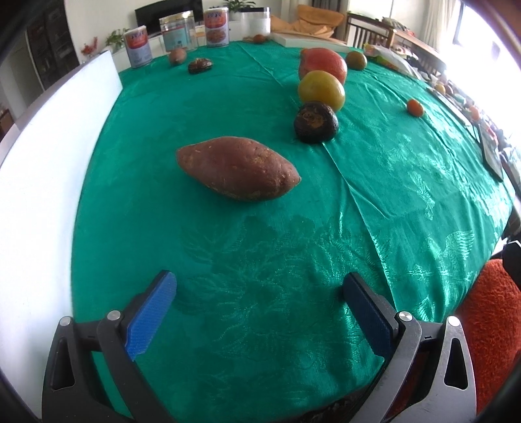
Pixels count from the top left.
What is the 3D position of the large red-orange grapefruit relative to the camera, given as x, y, z in millimeters with axes x right, y down, z forward? Answer: (78, -181, 181)
Camera-frame coordinates of the yellow-green citrus (x right, y down, z forward), in millimeters? Answer: (64, -126, 166)
Report x, y, z in millimeters for the small tangerine, relative to the camera, with axes x right, y down, z forward. Answer: (257, -175, 216)
What would the coordinates of the sweet potato be in the camera's reference frame (x right, y down, z forward), in millimeters? Answer: (-12, -25, 116)
